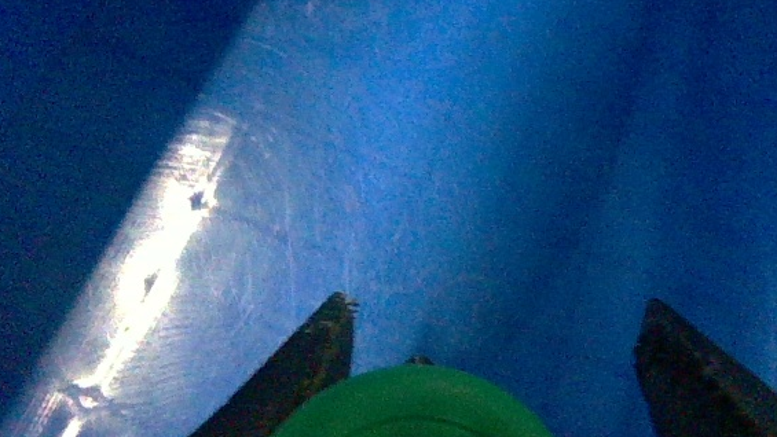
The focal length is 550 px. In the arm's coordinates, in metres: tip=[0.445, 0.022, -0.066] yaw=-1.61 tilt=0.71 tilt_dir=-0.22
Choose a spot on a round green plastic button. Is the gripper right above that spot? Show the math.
Round green plastic button: pixel (407, 436)
Where the gripper would land: (428, 294)
Offset right in the image ≈ -0.017 m
Offset up in the image ≈ -0.014 m
Image right, in the arm's axes = (cos(yaw), sin(yaw)) = (cos(-1.61), sin(-1.61)) = (-0.039, -0.999)
Image up, in the arm's axes = (-sin(yaw), cos(yaw)) = (0.999, -0.039)
Move = offset right × image right + offset up × image up = -0.017 × (-0.039, -0.999) + (-0.014) × (0.999, -0.039) = (-0.013, 0.018) m
New position = tip + move = (0.445, 0.022) + (-0.013, 0.018) = (0.432, 0.040) m
Distance to move = √((-0.013)² + 0.018²) = 0.022 m
Lined up (within 0.02 m)? 0.022 ≥ 0.02, so no
